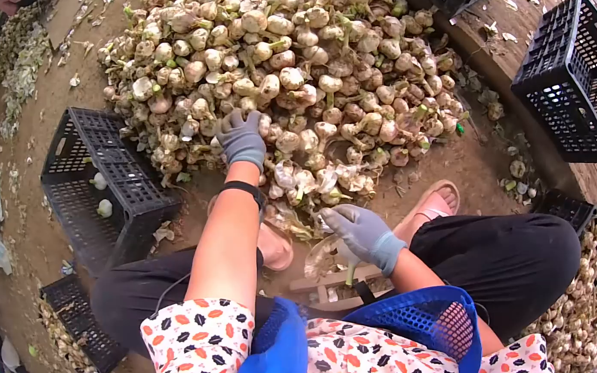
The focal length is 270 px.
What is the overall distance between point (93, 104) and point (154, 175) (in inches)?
17.83

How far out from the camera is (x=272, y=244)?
0.643 metres

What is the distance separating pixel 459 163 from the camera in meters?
0.648

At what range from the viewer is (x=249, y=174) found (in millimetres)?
483

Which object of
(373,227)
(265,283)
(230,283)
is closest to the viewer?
(230,283)

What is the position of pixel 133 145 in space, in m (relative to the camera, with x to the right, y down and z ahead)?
(-0.521, -0.140, 0.716)

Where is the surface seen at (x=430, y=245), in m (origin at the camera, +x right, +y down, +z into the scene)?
(0.257, 0.113, 0.462)

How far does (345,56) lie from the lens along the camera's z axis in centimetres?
54.2

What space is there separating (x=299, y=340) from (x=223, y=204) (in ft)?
0.771

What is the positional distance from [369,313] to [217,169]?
0.551 m

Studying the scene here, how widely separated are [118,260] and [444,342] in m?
0.684

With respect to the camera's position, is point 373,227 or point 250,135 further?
point 250,135

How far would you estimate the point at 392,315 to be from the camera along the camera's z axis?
281 millimetres

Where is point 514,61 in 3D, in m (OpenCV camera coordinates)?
(0.585, -0.368, 0.489)

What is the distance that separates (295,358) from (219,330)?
8.7 cm

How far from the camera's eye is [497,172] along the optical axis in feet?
2.068

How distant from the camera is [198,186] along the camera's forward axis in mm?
725

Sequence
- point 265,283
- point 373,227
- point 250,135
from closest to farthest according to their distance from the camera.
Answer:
point 373,227 < point 250,135 < point 265,283

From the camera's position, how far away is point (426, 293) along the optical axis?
26.2 cm

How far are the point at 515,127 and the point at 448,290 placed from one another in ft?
2.338

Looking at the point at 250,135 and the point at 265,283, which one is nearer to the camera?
the point at 250,135

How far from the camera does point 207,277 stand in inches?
11.17
